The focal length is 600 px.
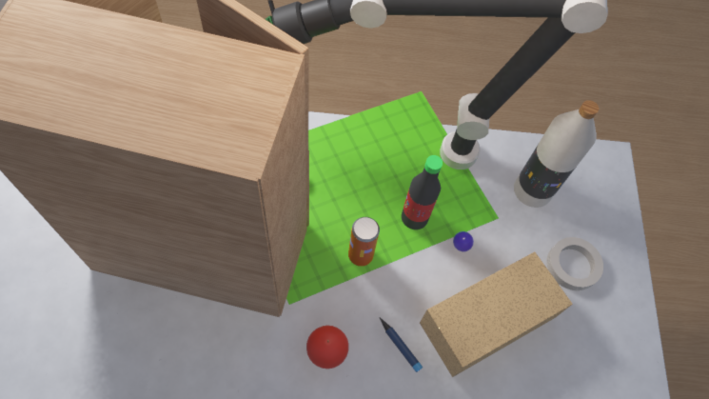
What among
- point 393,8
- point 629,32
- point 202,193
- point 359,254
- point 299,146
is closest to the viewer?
point 202,193

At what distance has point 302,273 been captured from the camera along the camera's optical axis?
4.040ft

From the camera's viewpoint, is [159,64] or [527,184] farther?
[527,184]

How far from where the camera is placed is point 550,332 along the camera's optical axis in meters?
1.209

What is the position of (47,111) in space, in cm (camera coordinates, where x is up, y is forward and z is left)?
(10.5, 72.4, 36.9)

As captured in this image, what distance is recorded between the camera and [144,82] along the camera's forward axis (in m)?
0.753

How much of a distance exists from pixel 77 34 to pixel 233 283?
1.569 ft

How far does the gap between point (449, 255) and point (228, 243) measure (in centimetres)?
54.3

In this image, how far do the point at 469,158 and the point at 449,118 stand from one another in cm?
96.4

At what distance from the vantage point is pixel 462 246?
1.246 m

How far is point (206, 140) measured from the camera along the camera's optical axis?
0.720m

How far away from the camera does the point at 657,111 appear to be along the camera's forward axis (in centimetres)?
235.9

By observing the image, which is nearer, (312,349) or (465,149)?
(312,349)

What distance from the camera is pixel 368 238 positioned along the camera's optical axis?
1131mm

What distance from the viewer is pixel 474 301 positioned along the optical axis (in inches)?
44.60

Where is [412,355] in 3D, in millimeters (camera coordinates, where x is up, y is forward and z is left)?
(-300, 1153, -111)

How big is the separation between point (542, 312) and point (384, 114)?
0.582 meters
